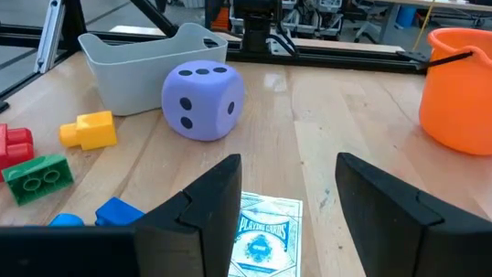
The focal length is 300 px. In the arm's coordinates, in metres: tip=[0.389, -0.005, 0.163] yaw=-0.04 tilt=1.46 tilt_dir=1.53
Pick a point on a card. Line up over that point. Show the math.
Card: pixel (269, 231)
Spot straight below the gripper: below the picture
Gap right in the picture ≈ 0.007 m
Gap up in the picture ≈ 0.086 m
Picture right, in the arm's axes = (cos(yaw), sin(yaw)) = (cos(-0.04), sin(-0.04)) = (0.999, -0.040)
Picture up, in the arm's axes = (-sin(yaw), cos(yaw)) = (0.040, 0.999)
Move = gap right * picture right + gap up * picture up = 0.007 * (0.999, -0.040) + 0.086 * (0.040, 0.999) = (0.010, 0.086) m
New position = tip + move = (0.389, -0.005) + (0.010, 0.086) = (0.399, 0.081) m
Length of the move = sqrt(0.010^2 + 0.086^2) = 0.087 m
Lined up already (within 0.02 m)? 0.087 >= 0.02, so no
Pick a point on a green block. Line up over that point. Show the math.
Green block: pixel (35, 177)
Spot straight below the gripper: below the picture
Gap right in the picture ≈ -0.211 m
Gap up in the picture ≈ 0.126 m
Picture right, in the arm's axes = (cos(yaw), sin(yaw)) = (cos(-0.04), sin(-0.04)) = (0.999, -0.040)
Picture up, in the arm's axes = (-sin(yaw), cos(yaw)) = (0.040, 0.999)
Move = gap right * picture right + gap up * picture up = -0.211 * (0.999, -0.040) + 0.126 * (0.040, 0.999) = (-0.206, 0.134) m
New position = tip + move = (0.389, -0.005) + (-0.206, 0.134) = (0.183, 0.129) m
Length of the move = sqrt((-0.206)^2 + 0.134^2) = 0.246 m
Lined up already (within 0.02 m)? 0.246 >= 0.02, so no
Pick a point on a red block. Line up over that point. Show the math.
Red block: pixel (6, 144)
Spot straight below the gripper: below the picture
Gap right in the picture ≈ -0.264 m
Gap up in the picture ≈ 0.163 m
Picture right, in the arm's axes = (cos(yaw), sin(yaw)) = (cos(-0.04), sin(-0.04)) = (0.999, -0.040)
Picture up, in the arm's axes = (-sin(yaw), cos(yaw)) = (0.040, 0.999)
Move = gap right * picture right + gap up * picture up = -0.264 * (0.999, -0.040) + 0.163 * (0.040, 0.999) = (-0.257, 0.173) m
New position = tip + move = (0.389, -0.005) + (-0.257, 0.173) = (0.132, 0.168) m
Length of the move = sqrt((-0.257)^2 + 0.173^2) = 0.310 m
Lined up already (within 0.02 m)? 0.310 >= 0.02, so no
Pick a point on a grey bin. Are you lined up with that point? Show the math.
Grey bin: pixel (131, 67)
Spot straight below the gripper: below the picture
Gap right in the picture ≈ -0.170 m
Gap up in the picture ≈ 0.267 m
Picture right, in the arm's axes = (cos(yaw), sin(yaw)) = (cos(-0.04), sin(-0.04)) = (0.999, -0.040)
Picture up, in the arm's axes = (-sin(yaw), cos(yaw)) = (0.040, 0.999)
Move = gap right * picture right + gap up * picture up = -0.170 * (0.999, -0.040) + 0.267 * (0.040, 0.999) = (-0.159, 0.274) m
New position = tip + move = (0.389, -0.005) + (-0.159, 0.274) = (0.230, 0.269) m
Length of the move = sqrt((-0.159)^2 + 0.274^2) = 0.317 m
Lined up (within 0.02 m)? 0.317 >= 0.02, so no
